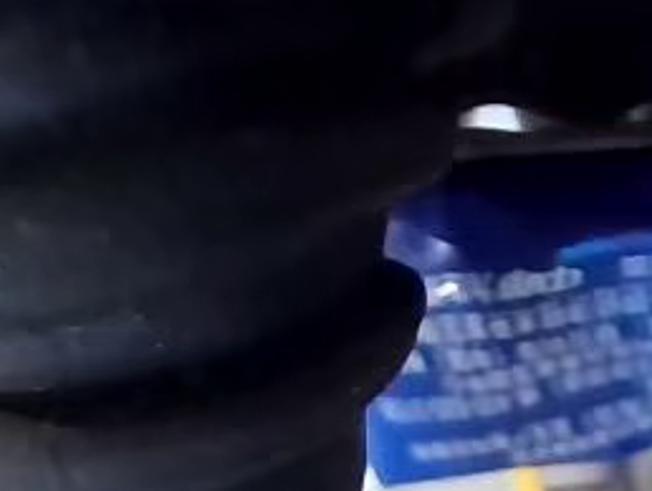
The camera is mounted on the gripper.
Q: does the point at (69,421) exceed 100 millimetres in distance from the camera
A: Nope.
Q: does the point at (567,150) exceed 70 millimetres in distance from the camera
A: Yep.
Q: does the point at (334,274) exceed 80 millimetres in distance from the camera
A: Nope.
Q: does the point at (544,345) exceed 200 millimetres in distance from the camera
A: Nope.
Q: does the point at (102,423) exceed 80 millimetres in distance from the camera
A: Nope.
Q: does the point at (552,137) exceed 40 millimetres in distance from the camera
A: Yep.
